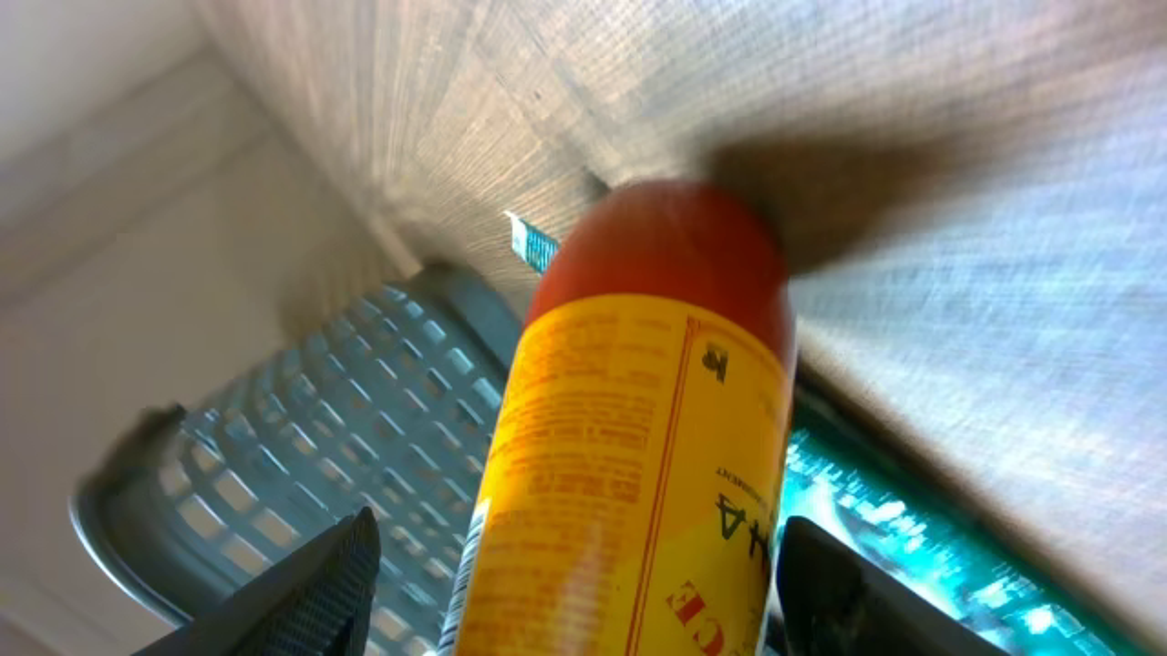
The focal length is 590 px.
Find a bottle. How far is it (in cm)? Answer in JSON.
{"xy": [617, 553], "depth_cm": 8.4}
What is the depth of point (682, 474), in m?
0.090
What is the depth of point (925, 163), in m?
0.103
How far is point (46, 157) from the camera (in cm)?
63.8
